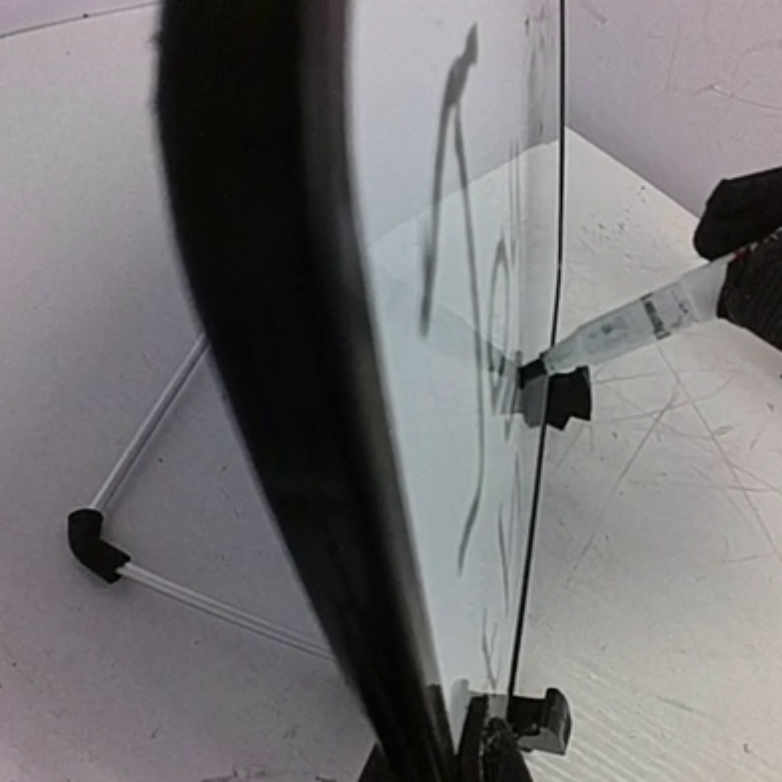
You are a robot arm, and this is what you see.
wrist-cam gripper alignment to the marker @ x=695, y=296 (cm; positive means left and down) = [-4.1, -5.6]
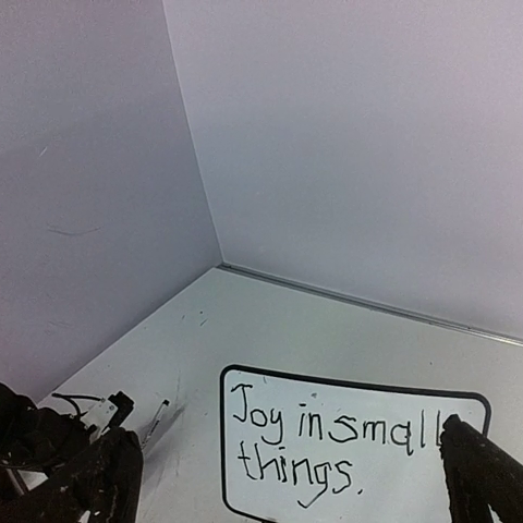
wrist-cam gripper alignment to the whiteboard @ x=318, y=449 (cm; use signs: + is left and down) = [-3.3, +26.1]
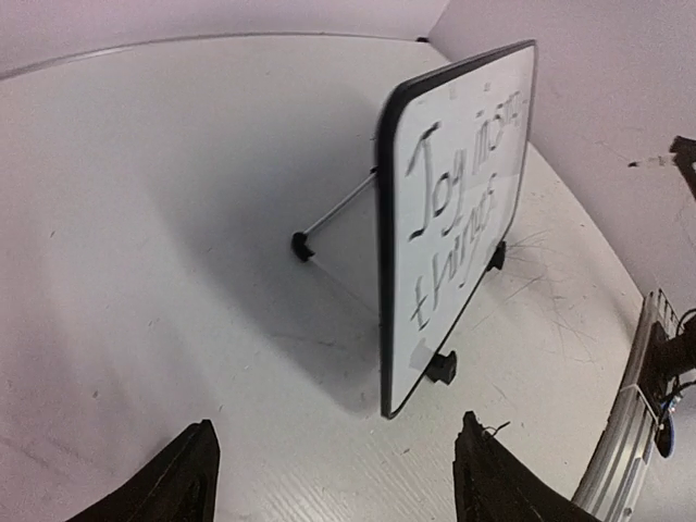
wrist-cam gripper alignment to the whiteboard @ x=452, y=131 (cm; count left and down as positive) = [-5.2, -7.0]
